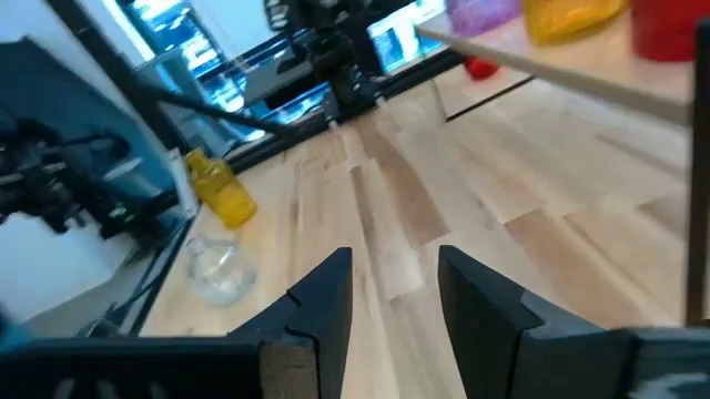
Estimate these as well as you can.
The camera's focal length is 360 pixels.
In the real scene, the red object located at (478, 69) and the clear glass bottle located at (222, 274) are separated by 20.6in, point to point.
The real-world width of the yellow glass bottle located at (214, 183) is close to 2.4in.
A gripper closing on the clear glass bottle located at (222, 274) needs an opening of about 2.4in.
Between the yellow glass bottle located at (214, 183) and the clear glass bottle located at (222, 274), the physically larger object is the yellow glass bottle.
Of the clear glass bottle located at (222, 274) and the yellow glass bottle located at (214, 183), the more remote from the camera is the yellow glass bottle.
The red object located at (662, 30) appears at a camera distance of 6.3in.
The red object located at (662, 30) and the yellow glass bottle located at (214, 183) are 20.8in apart.
